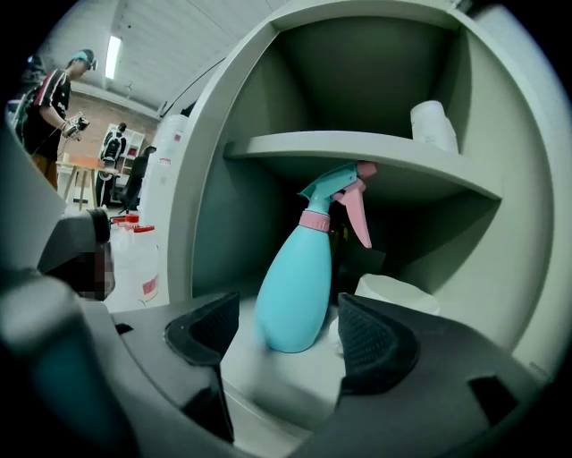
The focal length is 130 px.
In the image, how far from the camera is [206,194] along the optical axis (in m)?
0.145

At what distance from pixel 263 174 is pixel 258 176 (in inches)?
0.43

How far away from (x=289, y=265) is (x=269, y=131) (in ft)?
0.670

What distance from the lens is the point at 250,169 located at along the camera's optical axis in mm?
193

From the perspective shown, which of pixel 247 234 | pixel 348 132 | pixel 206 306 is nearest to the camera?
pixel 206 306

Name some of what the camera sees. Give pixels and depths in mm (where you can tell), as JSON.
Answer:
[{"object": "white container", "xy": [433, 126]}, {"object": "turquoise spray bottle", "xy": [297, 285], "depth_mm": 115}, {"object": "white tub", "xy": [393, 296]}, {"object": "open grey locker", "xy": [357, 148], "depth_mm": 90}]

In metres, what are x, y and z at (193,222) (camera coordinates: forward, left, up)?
(0.111, 0.089, 0.005)

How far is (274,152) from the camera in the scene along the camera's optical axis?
0.124 m

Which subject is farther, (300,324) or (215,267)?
(215,267)

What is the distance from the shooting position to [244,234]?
8.49 inches

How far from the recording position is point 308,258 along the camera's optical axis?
12.3 centimetres

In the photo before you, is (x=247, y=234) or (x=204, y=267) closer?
(x=204, y=267)

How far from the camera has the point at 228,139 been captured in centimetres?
14.6

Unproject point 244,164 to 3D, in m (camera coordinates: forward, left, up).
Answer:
(0.181, 0.064, 0.092)

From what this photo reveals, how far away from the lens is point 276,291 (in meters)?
0.118

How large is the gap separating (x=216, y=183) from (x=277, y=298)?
14.9 cm

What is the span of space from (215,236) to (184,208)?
0.072 m

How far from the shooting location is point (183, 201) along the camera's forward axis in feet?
0.329
